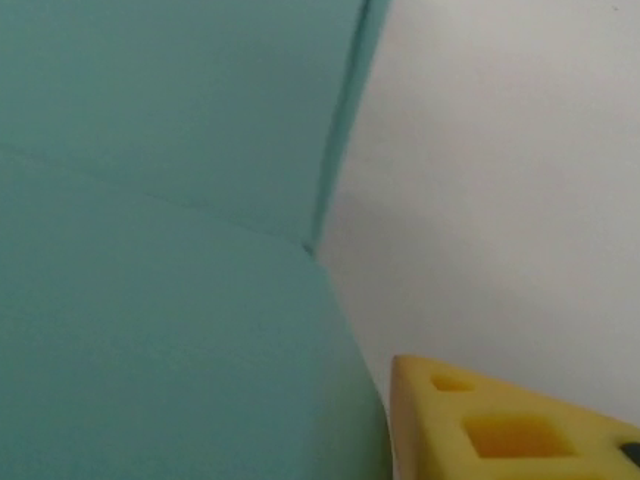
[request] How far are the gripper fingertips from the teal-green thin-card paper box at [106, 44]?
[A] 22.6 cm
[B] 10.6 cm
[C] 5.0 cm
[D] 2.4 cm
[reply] [B]
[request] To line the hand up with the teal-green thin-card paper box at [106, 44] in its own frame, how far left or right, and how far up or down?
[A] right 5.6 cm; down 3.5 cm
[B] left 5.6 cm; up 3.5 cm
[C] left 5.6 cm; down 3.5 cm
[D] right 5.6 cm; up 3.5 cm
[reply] [B]
